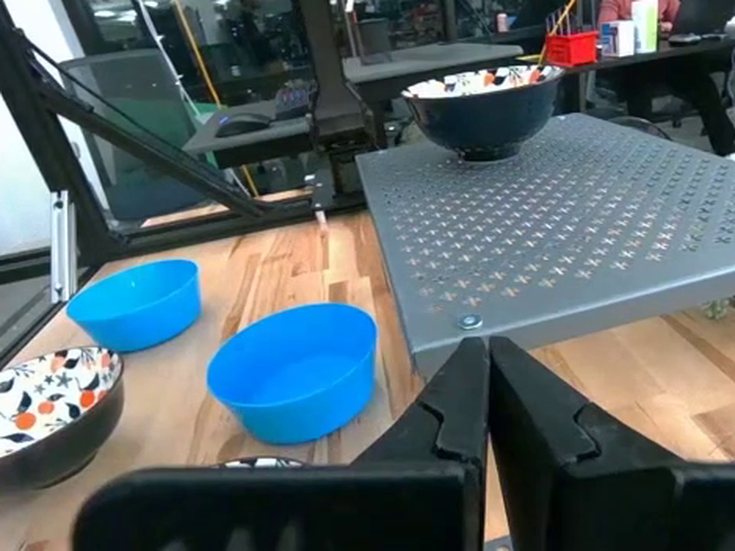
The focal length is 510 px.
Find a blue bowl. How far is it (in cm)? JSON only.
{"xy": [292, 370], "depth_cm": 41.0}
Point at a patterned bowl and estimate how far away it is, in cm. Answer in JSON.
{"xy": [19, 410], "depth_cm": 37.3}
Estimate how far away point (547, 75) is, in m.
0.377
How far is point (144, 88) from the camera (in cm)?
200.1
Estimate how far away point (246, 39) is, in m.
3.208
